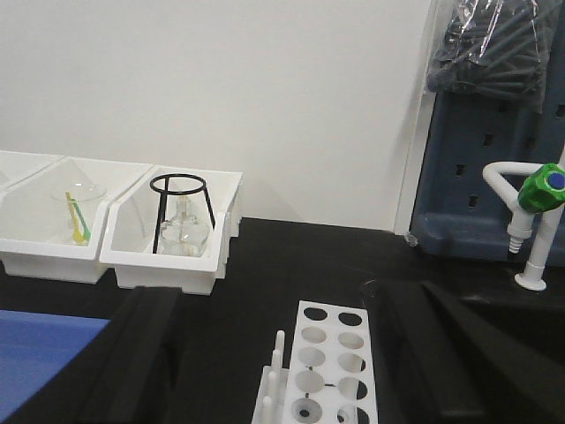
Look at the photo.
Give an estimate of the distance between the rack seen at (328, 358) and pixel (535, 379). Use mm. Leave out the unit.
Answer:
320
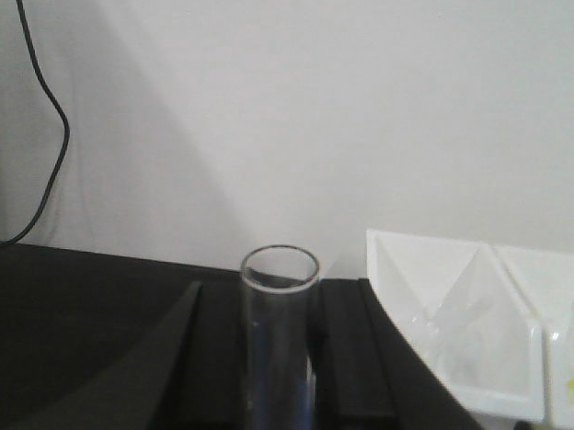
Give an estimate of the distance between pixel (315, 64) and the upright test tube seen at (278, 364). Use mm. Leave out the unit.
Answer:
561
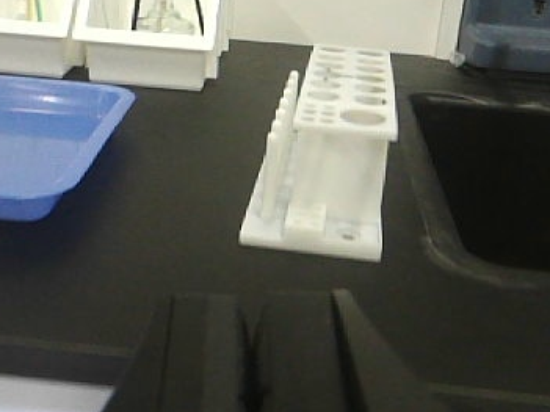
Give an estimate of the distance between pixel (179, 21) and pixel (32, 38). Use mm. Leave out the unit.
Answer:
180
